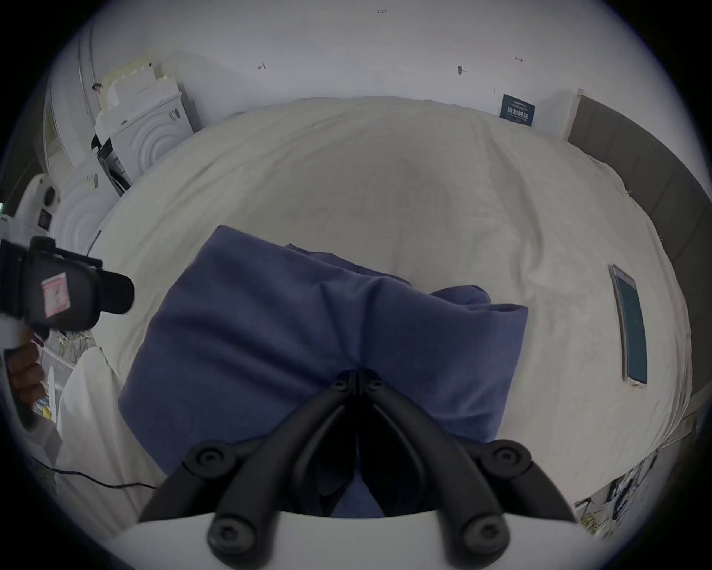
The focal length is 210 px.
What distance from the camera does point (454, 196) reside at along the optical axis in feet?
0.678

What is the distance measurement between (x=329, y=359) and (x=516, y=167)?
0.390m

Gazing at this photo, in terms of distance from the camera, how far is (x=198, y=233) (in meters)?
0.210

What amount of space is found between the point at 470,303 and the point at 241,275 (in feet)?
0.596

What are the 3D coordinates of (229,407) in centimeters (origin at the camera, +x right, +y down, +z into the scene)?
(-9.1, 8.8, 11.7)

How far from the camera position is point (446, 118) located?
0.392 meters

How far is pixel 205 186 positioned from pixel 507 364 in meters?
0.454

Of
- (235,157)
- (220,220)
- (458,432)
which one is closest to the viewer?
(458,432)

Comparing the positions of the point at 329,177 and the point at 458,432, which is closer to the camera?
the point at 458,432

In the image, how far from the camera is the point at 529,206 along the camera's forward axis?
0.631ft

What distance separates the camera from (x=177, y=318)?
0.471 ft

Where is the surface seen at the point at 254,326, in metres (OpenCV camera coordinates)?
(-0.074, 0.030, 0.141)

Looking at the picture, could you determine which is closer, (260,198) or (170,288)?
(170,288)

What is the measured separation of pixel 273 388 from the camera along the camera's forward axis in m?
0.125

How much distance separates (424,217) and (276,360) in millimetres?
179

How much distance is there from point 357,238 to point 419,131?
309 mm

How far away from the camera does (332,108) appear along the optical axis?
0.479m

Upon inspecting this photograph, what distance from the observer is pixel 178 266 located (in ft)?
0.604

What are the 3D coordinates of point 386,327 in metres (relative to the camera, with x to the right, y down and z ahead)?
(0.020, 0.027, 0.131)

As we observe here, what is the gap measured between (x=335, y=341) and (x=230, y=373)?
84 millimetres

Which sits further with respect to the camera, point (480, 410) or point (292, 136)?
point (292, 136)

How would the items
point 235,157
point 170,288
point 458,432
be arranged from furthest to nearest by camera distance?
point 235,157 → point 170,288 → point 458,432

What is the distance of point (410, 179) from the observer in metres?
0.226
